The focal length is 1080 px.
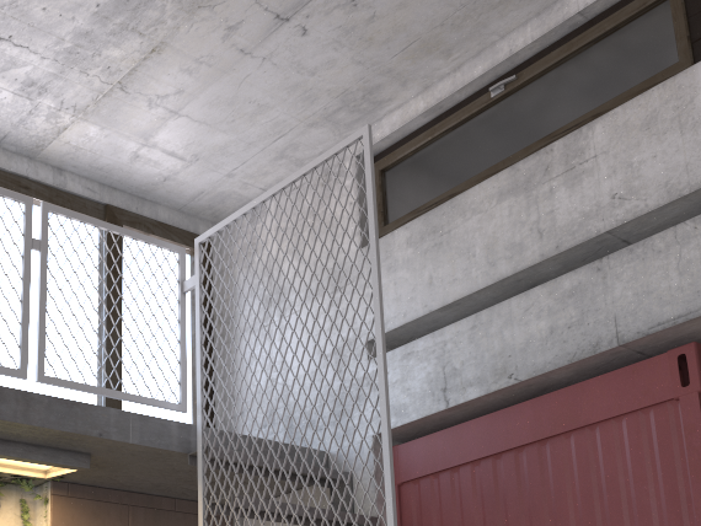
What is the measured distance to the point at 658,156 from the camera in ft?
16.3

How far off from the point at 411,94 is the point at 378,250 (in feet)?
6.15

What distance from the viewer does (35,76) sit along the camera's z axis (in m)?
6.01

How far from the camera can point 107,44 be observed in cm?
581

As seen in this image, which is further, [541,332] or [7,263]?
[7,263]

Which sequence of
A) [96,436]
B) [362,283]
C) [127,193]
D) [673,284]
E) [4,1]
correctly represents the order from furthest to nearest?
[127,193] > [362,283] > [4,1] > [96,436] > [673,284]

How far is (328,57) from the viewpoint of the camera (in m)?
6.00

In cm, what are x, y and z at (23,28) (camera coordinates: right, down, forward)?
(-163, -114, 566)

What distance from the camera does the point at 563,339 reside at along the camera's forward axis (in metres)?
5.07

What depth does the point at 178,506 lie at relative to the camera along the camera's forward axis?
623 cm

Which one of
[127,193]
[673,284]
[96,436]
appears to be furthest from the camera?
[127,193]

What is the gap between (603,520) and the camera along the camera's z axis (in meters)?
4.76

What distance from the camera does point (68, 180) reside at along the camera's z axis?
6827 mm

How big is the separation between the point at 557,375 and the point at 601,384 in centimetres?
25

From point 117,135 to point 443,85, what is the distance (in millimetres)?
1915

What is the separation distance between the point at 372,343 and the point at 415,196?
870mm

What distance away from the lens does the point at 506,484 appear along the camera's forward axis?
5221 millimetres

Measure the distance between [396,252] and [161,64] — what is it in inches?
62.8

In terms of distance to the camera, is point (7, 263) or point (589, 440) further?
point (7, 263)

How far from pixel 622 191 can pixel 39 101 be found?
10.5 ft

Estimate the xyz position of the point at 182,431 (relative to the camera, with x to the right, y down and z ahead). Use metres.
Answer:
(-0.86, 0.86, 5.45)

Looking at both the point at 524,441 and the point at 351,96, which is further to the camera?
the point at 351,96

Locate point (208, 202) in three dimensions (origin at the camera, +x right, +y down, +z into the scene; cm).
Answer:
(-94, -39, 728)
